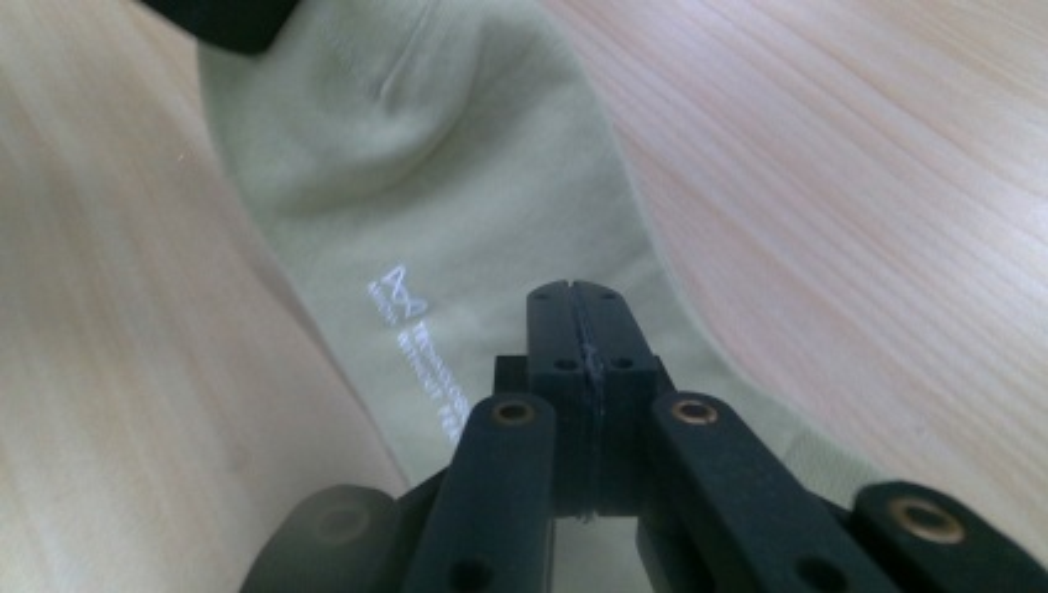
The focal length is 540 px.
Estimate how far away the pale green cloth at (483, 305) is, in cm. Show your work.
True span ~ 8.1 cm
Edge pixels: (361, 394), (633, 198)
Span in pixels = sqrt((633 - 361)**2 + (394 - 198)**2) = 335 px
Distance = focal length * true span / span in pixels = 540 * 8.1 / 335 = 13.1 cm
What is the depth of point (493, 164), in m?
0.125
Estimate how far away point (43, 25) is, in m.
0.201
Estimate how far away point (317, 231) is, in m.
0.123
